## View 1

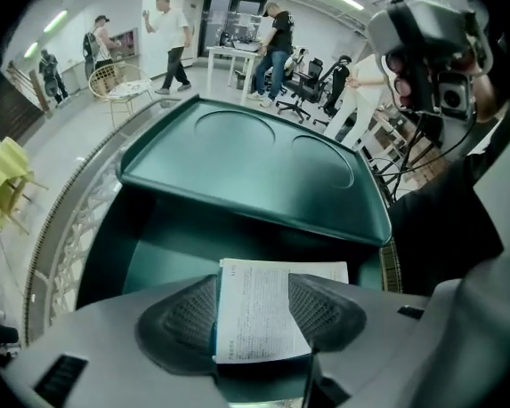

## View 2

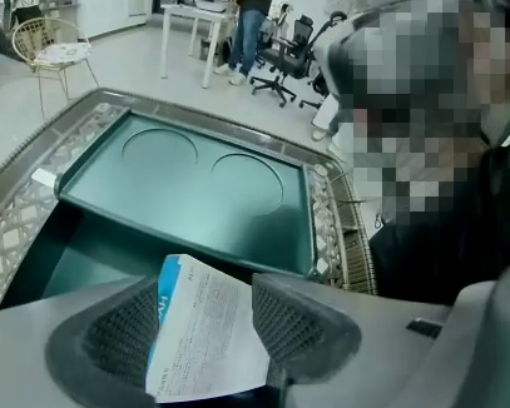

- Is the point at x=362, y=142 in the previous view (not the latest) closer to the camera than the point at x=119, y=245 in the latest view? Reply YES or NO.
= NO
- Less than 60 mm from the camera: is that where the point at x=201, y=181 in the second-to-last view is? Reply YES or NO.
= NO
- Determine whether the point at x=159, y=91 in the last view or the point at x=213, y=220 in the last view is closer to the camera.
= point at x=213, y=220 in the last view
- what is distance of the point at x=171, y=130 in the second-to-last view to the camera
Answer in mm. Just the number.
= 103
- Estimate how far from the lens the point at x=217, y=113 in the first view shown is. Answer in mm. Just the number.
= 133
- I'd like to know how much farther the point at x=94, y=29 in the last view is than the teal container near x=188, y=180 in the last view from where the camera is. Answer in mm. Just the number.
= 1443
